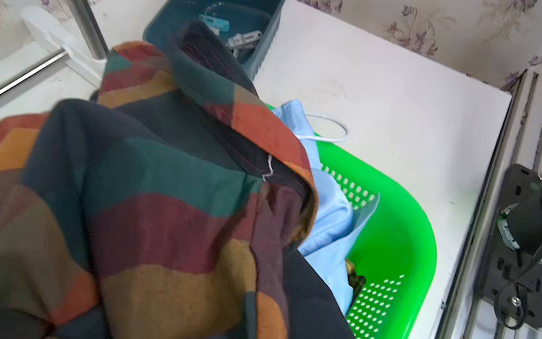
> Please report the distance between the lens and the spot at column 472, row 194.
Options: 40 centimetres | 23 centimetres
40 centimetres
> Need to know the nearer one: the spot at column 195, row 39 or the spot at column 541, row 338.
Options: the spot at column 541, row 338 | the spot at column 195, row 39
the spot at column 195, row 39
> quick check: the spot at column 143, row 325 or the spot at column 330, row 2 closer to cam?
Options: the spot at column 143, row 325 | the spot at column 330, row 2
the spot at column 143, row 325
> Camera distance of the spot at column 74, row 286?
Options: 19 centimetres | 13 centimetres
13 centimetres
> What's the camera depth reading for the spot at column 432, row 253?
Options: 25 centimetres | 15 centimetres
25 centimetres
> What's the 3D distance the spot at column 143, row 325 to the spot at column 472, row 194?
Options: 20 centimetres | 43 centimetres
43 centimetres
